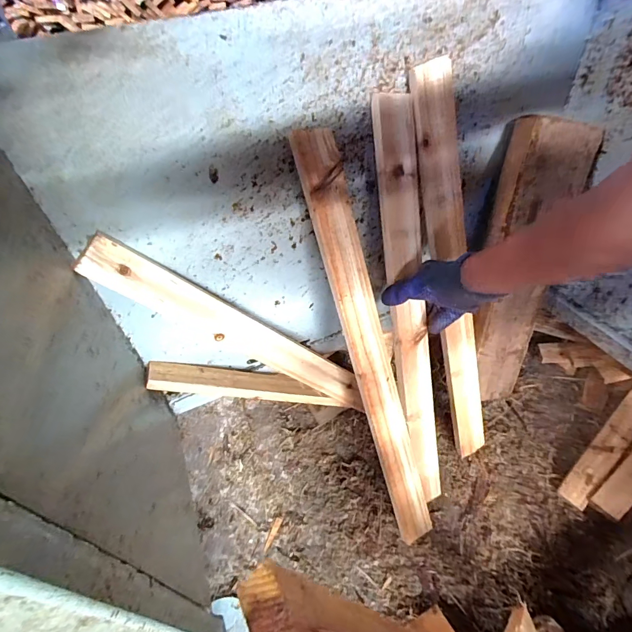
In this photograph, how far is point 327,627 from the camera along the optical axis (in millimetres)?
148

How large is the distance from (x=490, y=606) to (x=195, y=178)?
70.3 cm

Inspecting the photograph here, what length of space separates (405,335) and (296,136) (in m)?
0.303

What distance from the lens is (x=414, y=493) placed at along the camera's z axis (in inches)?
22.64

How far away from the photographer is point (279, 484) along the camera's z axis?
68.2 centimetres

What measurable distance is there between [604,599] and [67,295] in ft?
2.626

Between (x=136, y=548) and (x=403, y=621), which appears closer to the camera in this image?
(x=136, y=548)

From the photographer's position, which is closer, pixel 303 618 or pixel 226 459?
pixel 303 618

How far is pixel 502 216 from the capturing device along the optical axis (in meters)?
0.590

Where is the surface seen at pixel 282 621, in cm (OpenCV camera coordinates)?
(-1.2, 10.8, 13.1)

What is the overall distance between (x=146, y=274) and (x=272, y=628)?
1.298ft

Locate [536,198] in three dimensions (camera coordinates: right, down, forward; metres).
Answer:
(0.336, -0.179, 0.565)

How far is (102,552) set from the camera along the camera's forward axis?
0.261m

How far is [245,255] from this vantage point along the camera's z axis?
0.517 metres

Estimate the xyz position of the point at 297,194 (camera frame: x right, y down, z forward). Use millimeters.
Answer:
(-25, -162, 495)

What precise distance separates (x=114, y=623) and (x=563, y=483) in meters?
0.678

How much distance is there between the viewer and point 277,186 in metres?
0.476

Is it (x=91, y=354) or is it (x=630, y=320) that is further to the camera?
(x=630, y=320)

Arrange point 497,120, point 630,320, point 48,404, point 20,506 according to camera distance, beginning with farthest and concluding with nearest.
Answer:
point 630,320 > point 497,120 > point 48,404 > point 20,506

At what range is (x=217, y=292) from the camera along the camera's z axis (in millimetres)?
537

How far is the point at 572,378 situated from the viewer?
77.4 cm

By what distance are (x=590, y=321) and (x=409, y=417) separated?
40.0 centimetres

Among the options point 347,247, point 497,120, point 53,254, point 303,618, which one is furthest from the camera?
point 497,120
